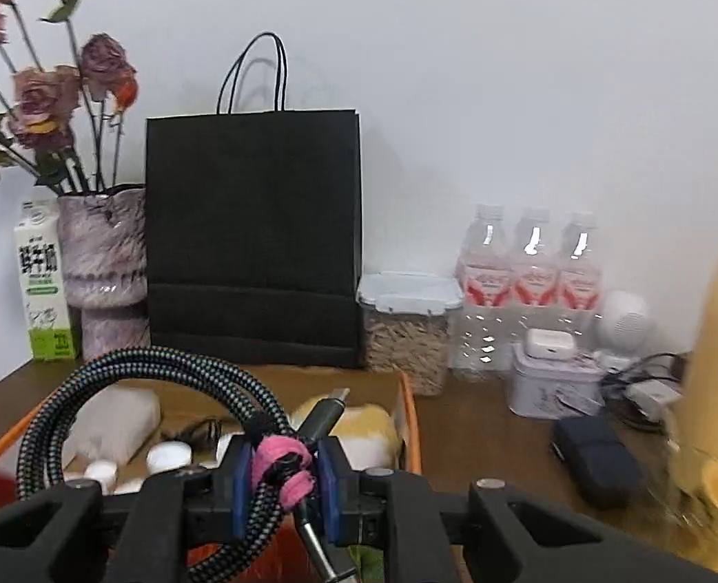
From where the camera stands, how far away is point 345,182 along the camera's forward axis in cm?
52.7

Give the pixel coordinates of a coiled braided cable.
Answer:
(147, 381)

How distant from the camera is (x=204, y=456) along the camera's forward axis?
449 mm

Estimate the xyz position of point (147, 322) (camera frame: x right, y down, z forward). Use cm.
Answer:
(-28.4, 4.0, 64.7)

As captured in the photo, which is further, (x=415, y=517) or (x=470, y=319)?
(x=470, y=319)

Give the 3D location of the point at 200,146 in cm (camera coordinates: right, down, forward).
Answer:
(-17.4, -16.5, 54.2)

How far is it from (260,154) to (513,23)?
14.25 inches

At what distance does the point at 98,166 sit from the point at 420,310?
0.408 meters

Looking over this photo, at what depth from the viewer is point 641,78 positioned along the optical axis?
22.24 inches

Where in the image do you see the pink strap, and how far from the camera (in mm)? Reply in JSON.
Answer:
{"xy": [294, 490], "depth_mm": 123}

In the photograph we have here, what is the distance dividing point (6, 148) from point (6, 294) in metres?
0.326

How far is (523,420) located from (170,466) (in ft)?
1.254

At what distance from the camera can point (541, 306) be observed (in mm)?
609

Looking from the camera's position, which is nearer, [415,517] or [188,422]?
[415,517]

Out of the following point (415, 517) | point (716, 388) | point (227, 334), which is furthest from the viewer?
point (227, 334)

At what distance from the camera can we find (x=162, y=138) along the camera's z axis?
0.543 metres

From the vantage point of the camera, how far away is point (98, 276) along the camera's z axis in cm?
57.5

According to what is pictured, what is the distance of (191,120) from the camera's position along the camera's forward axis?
0.537 metres

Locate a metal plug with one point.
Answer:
[319, 546]

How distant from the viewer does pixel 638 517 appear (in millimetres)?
342
